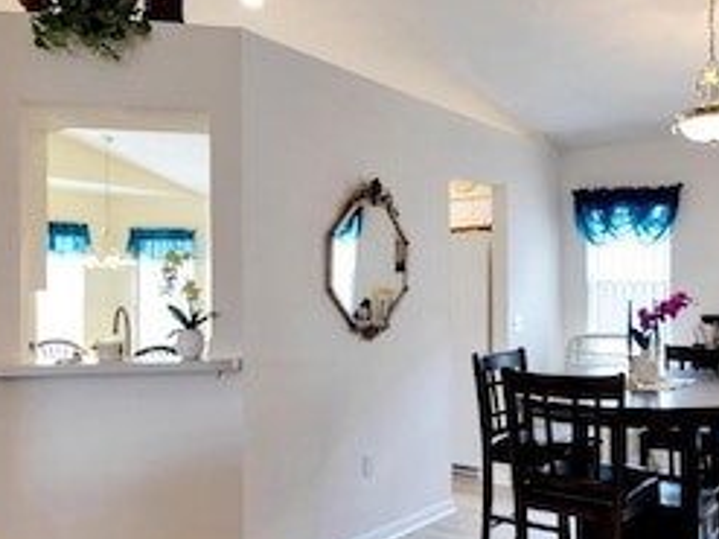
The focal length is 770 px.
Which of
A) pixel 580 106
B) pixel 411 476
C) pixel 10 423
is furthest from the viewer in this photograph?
pixel 580 106

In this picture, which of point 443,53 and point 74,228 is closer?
point 443,53

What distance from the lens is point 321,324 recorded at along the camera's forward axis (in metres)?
3.64

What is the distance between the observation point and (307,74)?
3.59 m

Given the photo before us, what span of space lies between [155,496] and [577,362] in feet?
10.6

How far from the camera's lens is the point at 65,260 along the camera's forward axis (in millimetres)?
7849

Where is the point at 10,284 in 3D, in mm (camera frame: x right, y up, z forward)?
(-1364, -57, 3199)

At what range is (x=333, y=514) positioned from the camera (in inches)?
145

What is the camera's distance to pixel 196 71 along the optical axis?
3.25 meters

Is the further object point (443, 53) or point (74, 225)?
point (74, 225)

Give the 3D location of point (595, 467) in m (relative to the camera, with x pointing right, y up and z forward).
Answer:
(0.87, -0.72, 2.76)

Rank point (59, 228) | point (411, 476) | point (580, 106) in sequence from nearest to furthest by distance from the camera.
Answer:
1. point (411, 476)
2. point (580, 106)
3. point (59, 228)

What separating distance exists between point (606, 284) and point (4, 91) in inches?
164

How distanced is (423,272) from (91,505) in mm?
2005

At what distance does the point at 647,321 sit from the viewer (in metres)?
3.35

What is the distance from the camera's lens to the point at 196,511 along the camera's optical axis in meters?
3.26

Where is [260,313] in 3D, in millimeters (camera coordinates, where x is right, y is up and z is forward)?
(-407, -186, 3369)

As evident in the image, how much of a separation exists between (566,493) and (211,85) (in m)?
2.13

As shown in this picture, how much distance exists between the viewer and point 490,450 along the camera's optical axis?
11.0ft

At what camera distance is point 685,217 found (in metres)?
5.22

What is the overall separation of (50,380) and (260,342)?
0.82 metres

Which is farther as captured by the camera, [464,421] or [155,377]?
[464,421]

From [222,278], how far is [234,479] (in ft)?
2.75
